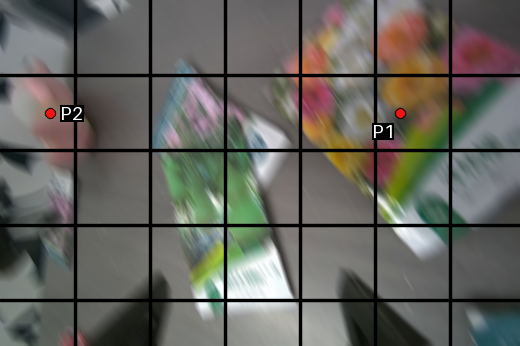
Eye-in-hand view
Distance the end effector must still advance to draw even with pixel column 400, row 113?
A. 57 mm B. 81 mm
B
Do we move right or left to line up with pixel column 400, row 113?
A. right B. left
A
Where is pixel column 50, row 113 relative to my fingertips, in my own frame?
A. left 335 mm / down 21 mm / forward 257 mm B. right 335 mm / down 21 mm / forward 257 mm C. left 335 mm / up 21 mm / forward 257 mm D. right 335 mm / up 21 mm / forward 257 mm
C
